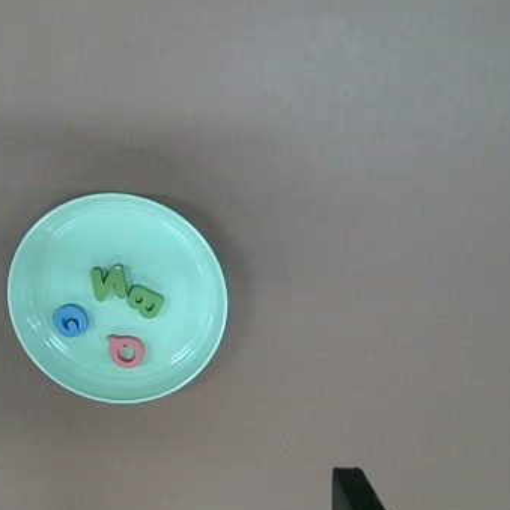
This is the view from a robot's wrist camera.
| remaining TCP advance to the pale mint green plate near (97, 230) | 37.1 centimeters |
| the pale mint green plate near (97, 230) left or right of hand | Left |
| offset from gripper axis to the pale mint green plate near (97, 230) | Left by 7.8 centimeters; up by 5.0 centimeters |
